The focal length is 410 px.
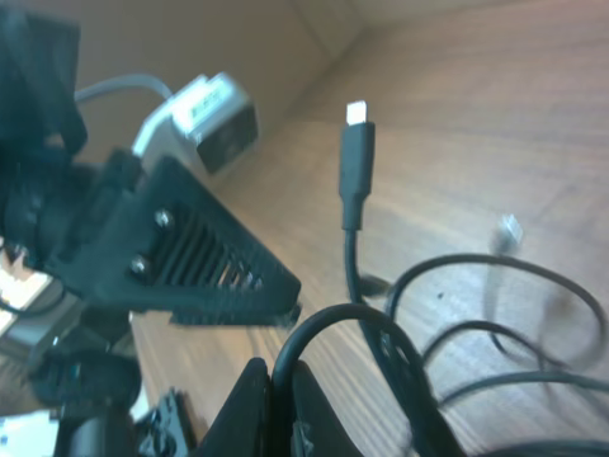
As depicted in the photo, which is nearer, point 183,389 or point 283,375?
point 283,375

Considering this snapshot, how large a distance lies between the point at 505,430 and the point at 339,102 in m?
0.613

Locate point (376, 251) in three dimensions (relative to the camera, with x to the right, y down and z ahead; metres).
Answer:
(0.082, 0.027, 0.481)

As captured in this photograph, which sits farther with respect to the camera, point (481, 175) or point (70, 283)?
point (481, 175)

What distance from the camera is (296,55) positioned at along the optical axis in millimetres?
873

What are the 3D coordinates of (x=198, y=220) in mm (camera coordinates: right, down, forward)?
(-43, -3, 166)

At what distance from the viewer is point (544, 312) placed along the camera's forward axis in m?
0.332

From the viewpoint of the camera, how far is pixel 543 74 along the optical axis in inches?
19.45

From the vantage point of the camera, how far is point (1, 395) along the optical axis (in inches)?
84.19

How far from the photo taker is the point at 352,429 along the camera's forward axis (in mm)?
367

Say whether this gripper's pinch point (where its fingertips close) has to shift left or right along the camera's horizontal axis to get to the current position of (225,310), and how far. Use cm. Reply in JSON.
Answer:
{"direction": "left", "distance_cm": 2.7}

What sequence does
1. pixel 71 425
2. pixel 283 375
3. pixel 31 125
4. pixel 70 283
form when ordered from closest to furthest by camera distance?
pixel 283 375 → pixel 70 283 → pixel 31 125 → pixel 71 425

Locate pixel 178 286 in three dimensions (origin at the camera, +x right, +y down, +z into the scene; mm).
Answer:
(-50, 23, 160)

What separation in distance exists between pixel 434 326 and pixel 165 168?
0.986 ft

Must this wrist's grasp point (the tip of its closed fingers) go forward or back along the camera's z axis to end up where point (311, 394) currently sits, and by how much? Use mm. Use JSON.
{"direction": "back", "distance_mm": 21}

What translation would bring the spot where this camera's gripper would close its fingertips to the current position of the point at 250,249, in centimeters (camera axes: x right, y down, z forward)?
(-1.6, -2.6, 7.3)

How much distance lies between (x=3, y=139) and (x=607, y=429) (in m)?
0.389

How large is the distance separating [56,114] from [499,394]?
13.70 inches

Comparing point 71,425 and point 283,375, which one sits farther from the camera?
point 71,425

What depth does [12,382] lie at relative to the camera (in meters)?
2.174

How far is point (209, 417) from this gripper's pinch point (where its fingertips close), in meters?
0.443

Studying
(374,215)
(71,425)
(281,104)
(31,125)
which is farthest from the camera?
(281,104)

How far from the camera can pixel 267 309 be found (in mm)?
165

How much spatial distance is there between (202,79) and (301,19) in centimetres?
24.5

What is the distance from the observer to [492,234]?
403 mm

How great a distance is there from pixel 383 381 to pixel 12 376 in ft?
8.384

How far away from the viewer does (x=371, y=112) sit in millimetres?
683
